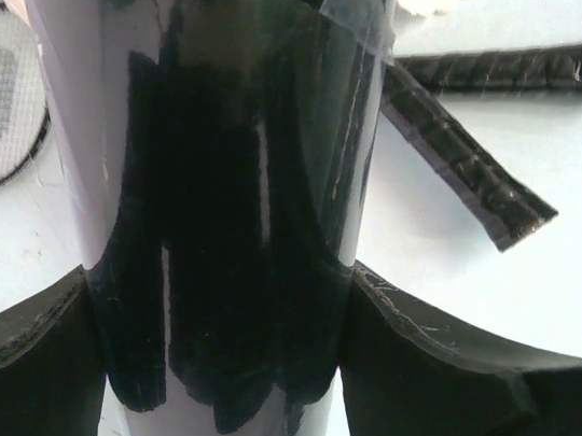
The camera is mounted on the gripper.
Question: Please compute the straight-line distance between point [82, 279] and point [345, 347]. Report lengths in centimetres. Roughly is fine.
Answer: About 7 cm apart.

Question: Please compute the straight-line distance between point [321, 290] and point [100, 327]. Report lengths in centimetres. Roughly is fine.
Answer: About 5 cm apart.

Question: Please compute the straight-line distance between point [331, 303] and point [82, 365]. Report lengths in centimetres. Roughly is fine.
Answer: About 6 cm apart.

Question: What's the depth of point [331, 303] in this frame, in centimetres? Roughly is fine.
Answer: Roughly 10 cm from the viewpoint.

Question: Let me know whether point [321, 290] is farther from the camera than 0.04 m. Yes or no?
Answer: yes

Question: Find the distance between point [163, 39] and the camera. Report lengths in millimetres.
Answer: 62 mm.

